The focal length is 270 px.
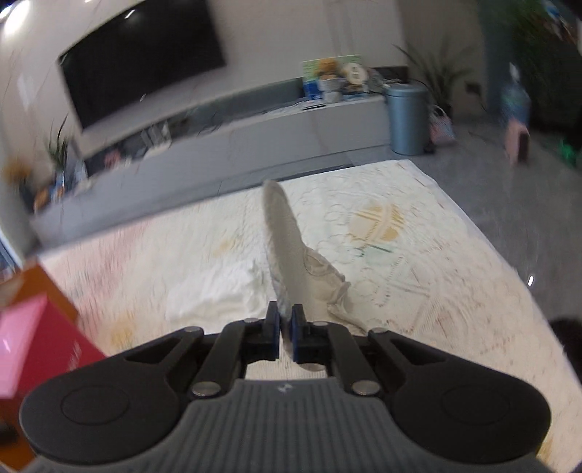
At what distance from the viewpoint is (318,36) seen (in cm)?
137.4

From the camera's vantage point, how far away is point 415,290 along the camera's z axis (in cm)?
25.4

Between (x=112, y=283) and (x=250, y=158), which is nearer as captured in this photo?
(x=112, y=283)

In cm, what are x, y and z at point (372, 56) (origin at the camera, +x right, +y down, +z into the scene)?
(57.4, -130.4, 146.0)

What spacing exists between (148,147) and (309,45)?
1327mm

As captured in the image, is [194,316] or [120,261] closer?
[194,316]

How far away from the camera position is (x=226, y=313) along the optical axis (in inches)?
10.51

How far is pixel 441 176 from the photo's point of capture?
3.928 ft

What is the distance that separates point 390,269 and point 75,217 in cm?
245.9

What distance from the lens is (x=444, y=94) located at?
143.5cm

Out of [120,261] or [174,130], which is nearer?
[120,261]

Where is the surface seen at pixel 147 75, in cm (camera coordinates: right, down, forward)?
(-93.5, -113.7, 134.9)

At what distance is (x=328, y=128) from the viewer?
5.048 ft

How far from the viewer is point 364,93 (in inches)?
59.45

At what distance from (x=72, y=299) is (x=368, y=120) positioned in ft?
5.547

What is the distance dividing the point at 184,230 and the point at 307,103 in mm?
1478

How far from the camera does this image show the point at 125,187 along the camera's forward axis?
168.2 centimetres

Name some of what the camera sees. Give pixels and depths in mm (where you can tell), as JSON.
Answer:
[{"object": "table", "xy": [454, 291], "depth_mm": 237}, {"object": "pale grey cloth", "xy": [287, 239]}]
